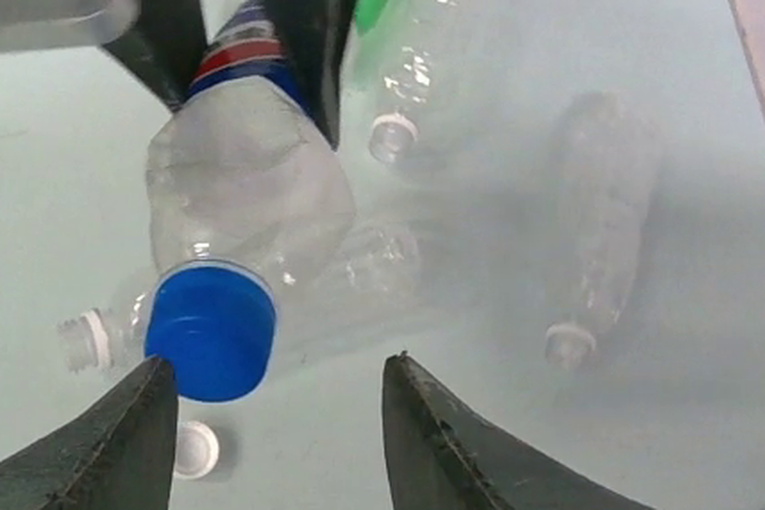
- When adding a border on one side to centre the blue cap located at (213,319), which side gets the border, right or left?
= left
- Which way should a virtual pan shift the view, right or left, so that the blue cap located at (213,319) drifts toward the centre?
= left
